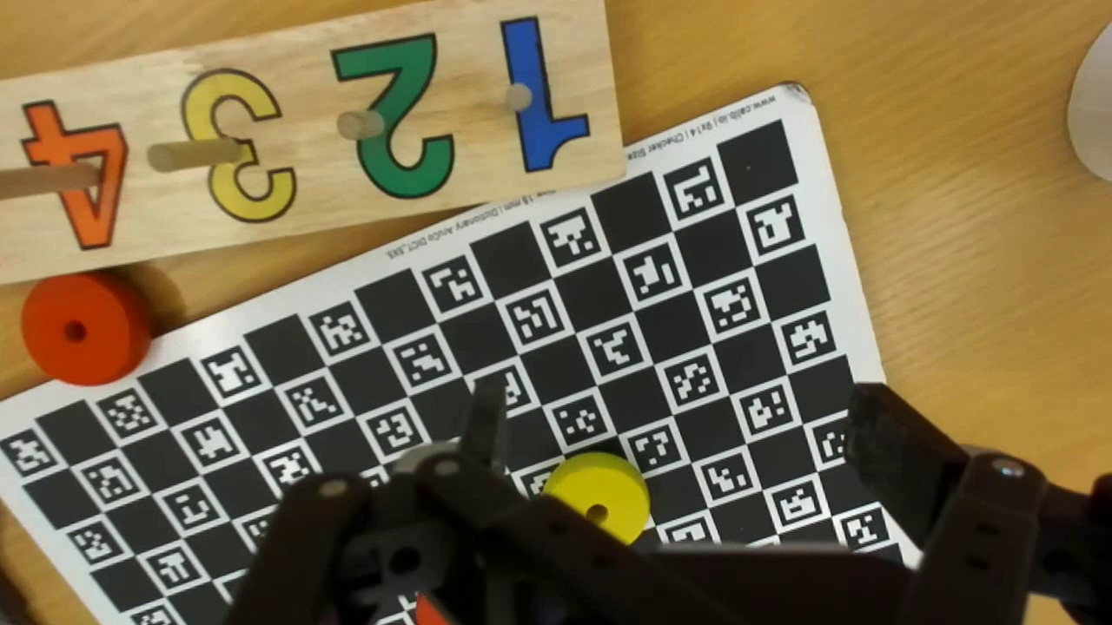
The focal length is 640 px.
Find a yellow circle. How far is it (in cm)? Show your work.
Position in the image: (596, 483)
Opposite edges: (563, 462), (647, 516)
Size in pixels = √((647 − 563)² + (516 − 462)²) = 100 px
Physical size ≈ 3.4 cm
Distance from the camera = focal length × physical size / size in pixels = 640 × 3.4 / 100 = 21.8 cm
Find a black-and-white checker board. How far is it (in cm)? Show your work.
Position in the image: (650, 296)
Opposite edges: (29, 531), (868, 317)
Size in pixels = √((868 − 29)² + (531 − 317)²) = 866 px
Physical size ≈ 29.8 cm
Distance from the camera = focal length × physical size / size in pixels = 640 × 29.8 / 866 = 22.0 cm
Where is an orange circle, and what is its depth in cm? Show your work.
Position in the image: (87, 319)
Opposite edges: (23, 336), (149, 322)
Size in pixels = √((149 − 23)² + (336 − 322)²) = 127 px
Physical size ≈ 3.8 cm
Distance from the camera = focal length × physical size / size in pixels = 640 × 3.8 / 127 = 19.1 cm
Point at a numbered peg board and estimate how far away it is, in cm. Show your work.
Position in the image: (419, 62)
Opposite edges: (94, 163), (612, 75)
Size in pixels = √((612 − 94)² + (163 − 75)²) = 525 px
Physical size ≈ 14.4 cm
Distance from the camera = focal length × physical size / size in pixels = 640 × 14.4 / 525 = 17.6 cm
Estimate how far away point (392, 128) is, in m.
0.174
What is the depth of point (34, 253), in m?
0.185
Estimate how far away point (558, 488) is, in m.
0.213
